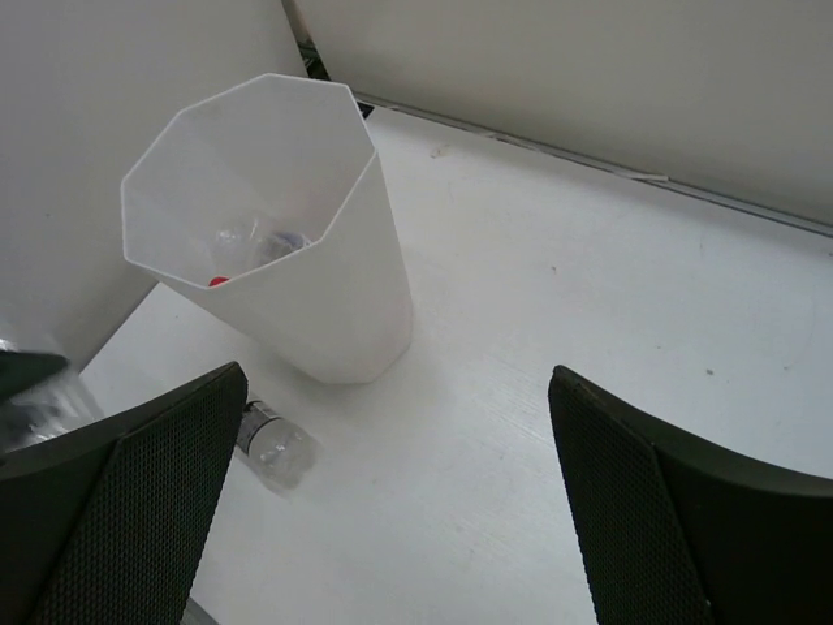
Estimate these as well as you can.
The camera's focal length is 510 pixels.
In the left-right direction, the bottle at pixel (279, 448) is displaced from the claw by one hundred forty millimetres to the left.
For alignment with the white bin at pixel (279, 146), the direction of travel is left.
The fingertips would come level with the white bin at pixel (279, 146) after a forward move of three hundred sixty-seven millimetres.
